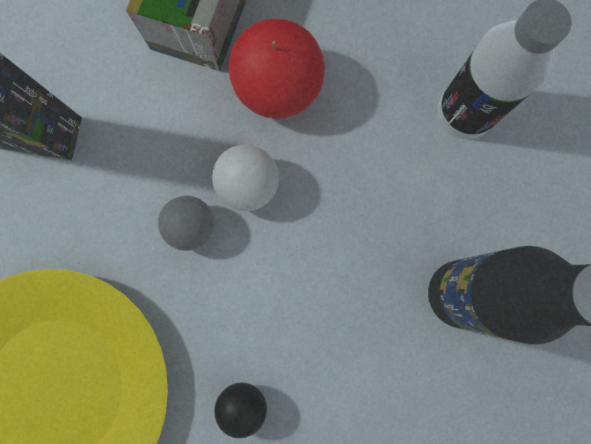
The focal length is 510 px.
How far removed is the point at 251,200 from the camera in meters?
0.415

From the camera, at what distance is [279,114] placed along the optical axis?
1.403 ft

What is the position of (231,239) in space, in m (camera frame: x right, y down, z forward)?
(-0.058, 0.015, 0.455)

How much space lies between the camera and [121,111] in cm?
47.4

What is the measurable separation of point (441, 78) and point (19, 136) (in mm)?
368

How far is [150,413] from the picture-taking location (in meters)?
0.419

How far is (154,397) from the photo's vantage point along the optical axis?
0.420 metres

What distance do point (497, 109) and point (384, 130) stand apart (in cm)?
10.7

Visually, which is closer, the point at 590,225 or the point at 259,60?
the point at 259,60

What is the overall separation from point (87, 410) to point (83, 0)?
38.0 cm

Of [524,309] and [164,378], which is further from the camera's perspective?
[164,378]

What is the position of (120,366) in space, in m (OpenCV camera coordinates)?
(-0.152, 0.124, 0.437)

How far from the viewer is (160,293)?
17.70 inches

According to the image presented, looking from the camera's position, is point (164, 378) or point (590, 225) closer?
point (164, 378)

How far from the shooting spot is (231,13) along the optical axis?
456 millimetres

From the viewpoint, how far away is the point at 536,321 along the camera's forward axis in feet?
0.909

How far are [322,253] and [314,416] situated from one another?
14.0 cm

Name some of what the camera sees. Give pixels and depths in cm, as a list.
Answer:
- ball [240, 410]: 39.4 cm
- bottle [543, 295]: 26.2 cm
